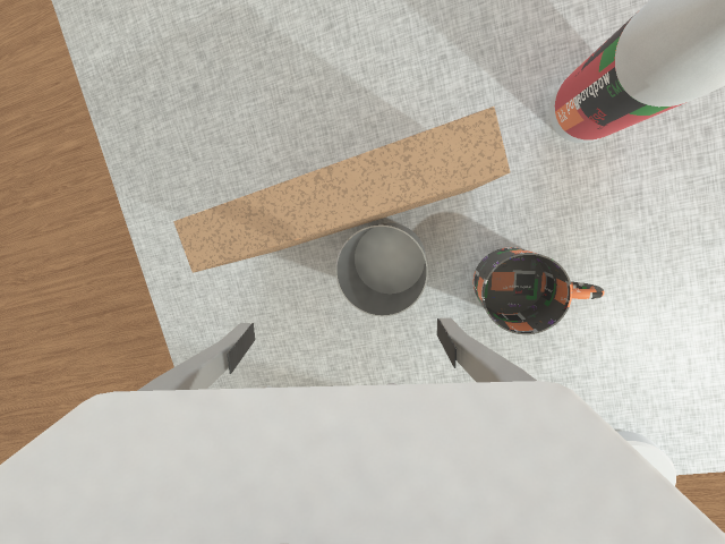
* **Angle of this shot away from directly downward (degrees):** 14°
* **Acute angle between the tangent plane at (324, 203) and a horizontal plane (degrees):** 0°
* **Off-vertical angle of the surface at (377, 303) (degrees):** 0°
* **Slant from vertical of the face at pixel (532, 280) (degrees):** 90°
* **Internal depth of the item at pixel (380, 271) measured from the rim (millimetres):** 87 millimetres
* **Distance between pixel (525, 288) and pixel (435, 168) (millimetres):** 222 millimetres
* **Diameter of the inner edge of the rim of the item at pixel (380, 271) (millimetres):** 83 millimetres
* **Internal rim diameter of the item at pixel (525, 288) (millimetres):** 76 millimetres
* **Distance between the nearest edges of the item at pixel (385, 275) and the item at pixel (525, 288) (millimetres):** 55 millimetres
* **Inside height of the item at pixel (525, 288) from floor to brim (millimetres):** 61 millimetres
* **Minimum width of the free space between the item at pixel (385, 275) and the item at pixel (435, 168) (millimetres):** 5 millimetres
